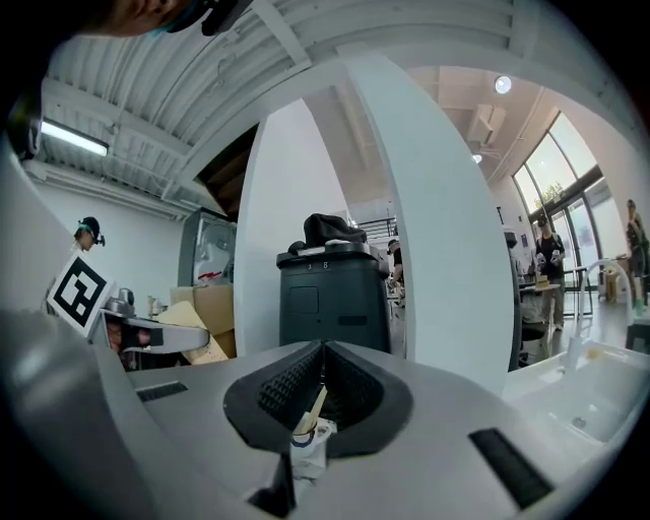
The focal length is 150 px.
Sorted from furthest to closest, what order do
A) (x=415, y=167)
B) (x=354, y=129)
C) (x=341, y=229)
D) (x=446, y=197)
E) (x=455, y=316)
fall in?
(x=354, y=129), (x=341, y=229), (x=415, y=167), (x=446, y=197), (x=455, y=316)

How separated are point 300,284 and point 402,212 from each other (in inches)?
21.50

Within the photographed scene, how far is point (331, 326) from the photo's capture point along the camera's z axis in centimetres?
62.5

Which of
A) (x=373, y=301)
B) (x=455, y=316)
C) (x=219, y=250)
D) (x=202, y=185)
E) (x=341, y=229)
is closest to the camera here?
(x=455, y=316)

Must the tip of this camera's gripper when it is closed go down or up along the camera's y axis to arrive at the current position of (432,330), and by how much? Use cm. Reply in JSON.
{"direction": "down", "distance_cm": 6.3}

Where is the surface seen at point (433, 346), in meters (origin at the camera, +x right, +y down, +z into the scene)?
(0.193, 0.147, 0.224)

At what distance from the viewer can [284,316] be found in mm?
726

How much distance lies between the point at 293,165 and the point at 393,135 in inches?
50.61

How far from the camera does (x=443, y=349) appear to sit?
21.5cm

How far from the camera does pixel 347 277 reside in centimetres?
63.7

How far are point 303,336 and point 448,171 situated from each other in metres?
0.77

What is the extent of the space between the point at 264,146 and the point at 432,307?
1364mm

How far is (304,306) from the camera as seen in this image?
685mm

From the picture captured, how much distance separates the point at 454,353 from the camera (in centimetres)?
20.4

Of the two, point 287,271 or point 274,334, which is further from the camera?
point 274,334

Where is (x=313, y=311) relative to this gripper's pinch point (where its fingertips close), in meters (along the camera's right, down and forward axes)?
(-0.048, 0.152, 0.558)

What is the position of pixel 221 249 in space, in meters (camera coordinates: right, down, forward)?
(-1.088, -0.167, 1.426)

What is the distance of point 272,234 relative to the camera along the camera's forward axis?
3.247 feet

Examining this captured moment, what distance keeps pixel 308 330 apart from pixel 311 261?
0.32 metres

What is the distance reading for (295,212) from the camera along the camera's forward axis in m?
1.27

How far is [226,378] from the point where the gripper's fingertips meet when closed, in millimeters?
67

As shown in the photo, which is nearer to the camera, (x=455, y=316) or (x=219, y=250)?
(x=455, y=316)

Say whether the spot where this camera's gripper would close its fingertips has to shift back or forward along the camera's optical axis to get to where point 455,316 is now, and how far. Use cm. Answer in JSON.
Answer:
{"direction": "forward", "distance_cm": 10.8}

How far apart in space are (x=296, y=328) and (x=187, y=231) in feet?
5.37

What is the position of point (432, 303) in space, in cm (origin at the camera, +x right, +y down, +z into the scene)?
(18.9, 6.7, 23.7)

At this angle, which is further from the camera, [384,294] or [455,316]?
[384,294]

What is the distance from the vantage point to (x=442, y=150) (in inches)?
9.77
